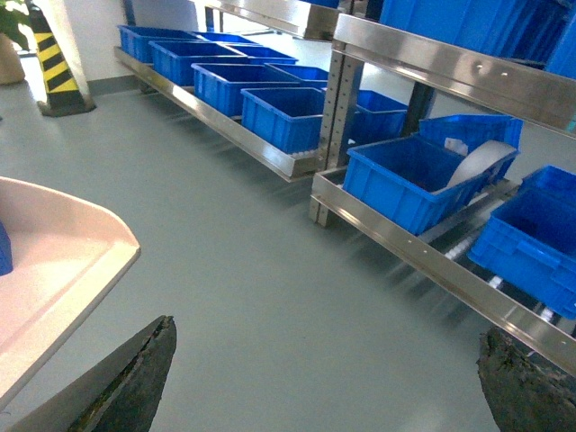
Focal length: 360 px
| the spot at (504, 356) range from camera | 9 cm |
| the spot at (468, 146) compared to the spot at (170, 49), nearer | the spot at (468, 146) |
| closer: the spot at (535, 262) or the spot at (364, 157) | the spot at (535, 262) |
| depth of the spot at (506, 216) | 124 cm |
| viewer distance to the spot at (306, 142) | 161 cm |
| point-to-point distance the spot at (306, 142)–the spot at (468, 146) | 68 cm |
